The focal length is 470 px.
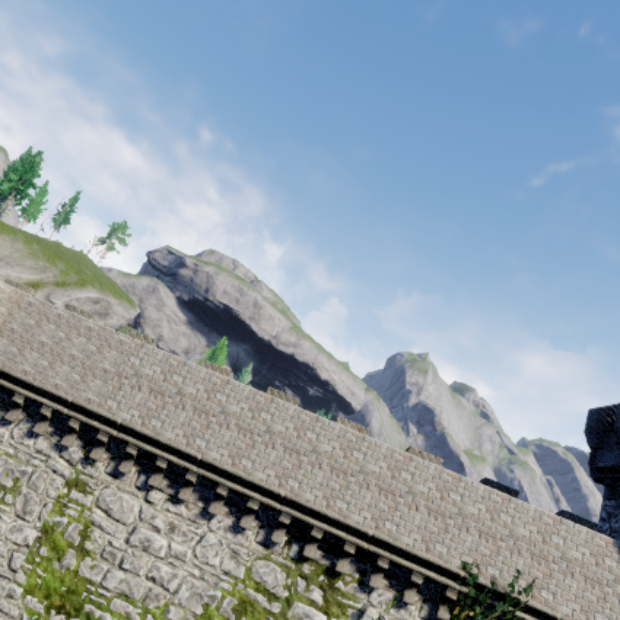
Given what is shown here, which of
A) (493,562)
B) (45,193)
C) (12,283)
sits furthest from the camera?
(45,193)

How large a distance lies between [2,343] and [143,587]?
8.67 metres

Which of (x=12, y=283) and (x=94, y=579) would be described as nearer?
(x=94, y=579)

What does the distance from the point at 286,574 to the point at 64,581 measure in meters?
6.32

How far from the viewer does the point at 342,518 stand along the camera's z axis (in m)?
13.4

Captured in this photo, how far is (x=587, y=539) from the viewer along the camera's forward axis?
13969 mm

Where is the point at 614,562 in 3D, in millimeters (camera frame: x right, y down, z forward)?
(8469, 7140, 13830)

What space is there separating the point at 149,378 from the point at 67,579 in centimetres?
607

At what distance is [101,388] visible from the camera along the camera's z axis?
14.0m

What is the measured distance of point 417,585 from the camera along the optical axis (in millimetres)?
13231

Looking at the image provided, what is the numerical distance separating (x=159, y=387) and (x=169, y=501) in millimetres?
3415

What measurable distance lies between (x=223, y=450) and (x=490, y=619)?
28.3 feet

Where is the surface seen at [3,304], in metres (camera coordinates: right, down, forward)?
(-10.15, -0.17, 14.49)

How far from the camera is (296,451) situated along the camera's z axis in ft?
45.7

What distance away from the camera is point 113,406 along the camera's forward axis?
13.8 m

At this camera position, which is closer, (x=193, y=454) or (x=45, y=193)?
(x=193, y=454)

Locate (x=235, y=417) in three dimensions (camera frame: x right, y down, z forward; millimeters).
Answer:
(-2362, 3344, 14103)

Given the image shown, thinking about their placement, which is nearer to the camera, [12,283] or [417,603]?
[417,603]

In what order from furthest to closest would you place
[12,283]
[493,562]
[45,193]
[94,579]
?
[45,193] → [12,283] → [493,562] → [94,579]

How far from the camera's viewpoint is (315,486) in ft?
44.8

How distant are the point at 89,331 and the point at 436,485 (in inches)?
463

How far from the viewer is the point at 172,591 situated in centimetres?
1272

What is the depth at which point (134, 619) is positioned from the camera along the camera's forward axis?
12380mm
